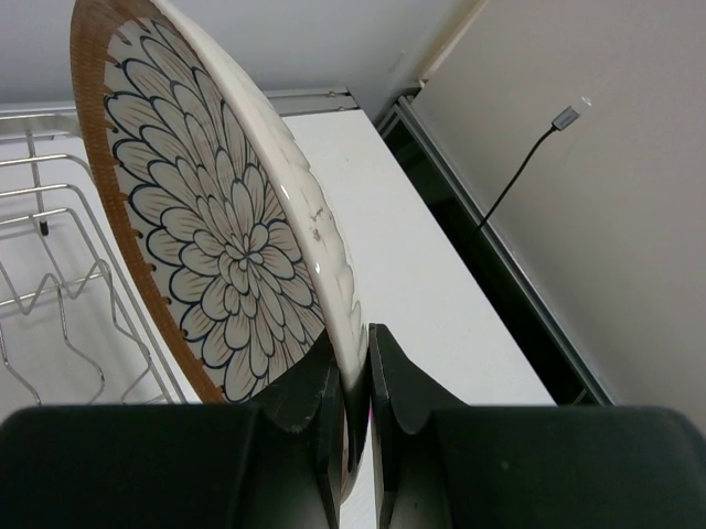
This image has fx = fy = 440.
Operator: nearer the camera? pixel (353, 224) or pixel (203, 112)
Robot: I'd say pixel (203, 112).
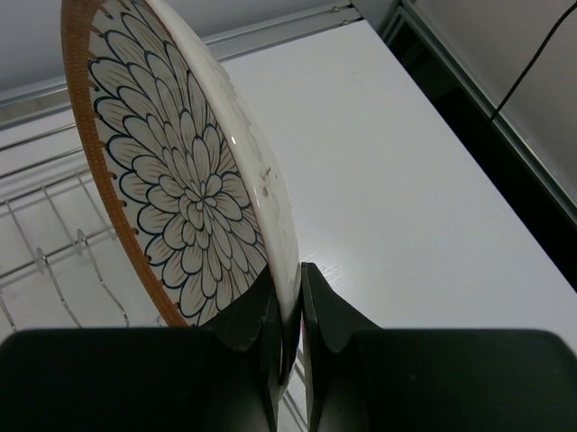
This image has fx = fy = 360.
Operator: nearer the camera? pixel (91, 285) or pixel (71, 23)
Robot: I'd say pixel (71, 23).
